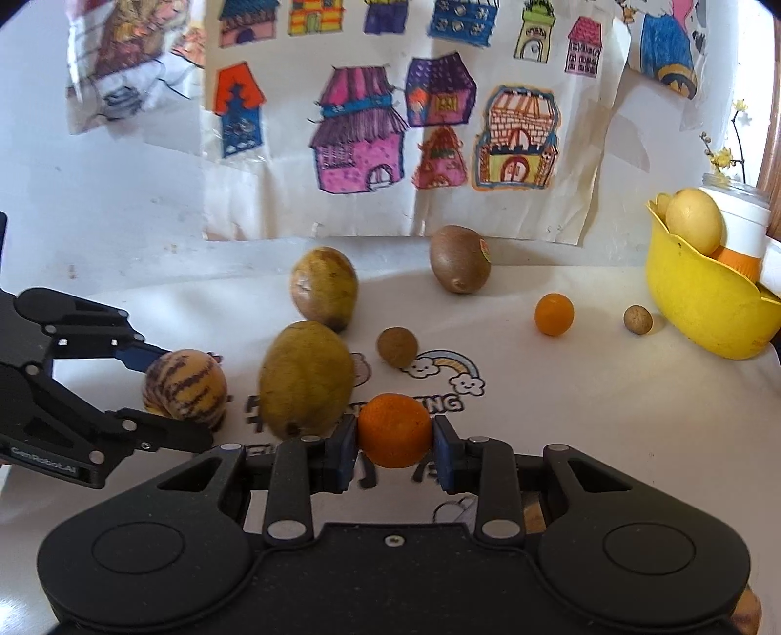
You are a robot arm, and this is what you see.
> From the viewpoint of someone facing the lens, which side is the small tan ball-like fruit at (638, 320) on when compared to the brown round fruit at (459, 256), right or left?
Left.
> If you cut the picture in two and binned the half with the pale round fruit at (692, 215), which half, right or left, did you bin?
Right.
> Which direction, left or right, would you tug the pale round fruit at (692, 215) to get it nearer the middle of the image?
Left.
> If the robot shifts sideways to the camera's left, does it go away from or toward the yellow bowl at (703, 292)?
Away from.
